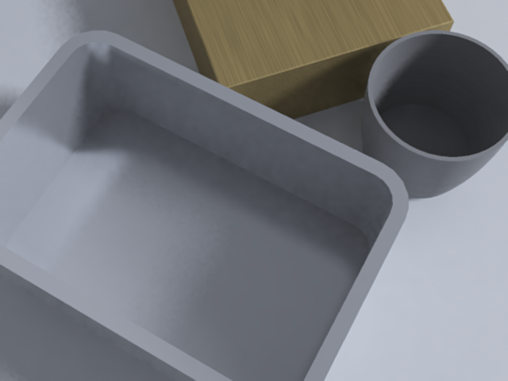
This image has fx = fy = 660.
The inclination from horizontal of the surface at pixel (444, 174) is 87 degrees.
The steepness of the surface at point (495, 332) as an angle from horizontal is 0 degrees.
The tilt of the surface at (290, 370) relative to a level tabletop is 0 degrees.
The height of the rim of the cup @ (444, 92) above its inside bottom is 5 cm.
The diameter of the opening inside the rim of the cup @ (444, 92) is 6 cm.
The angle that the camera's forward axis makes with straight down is 24 degrees.
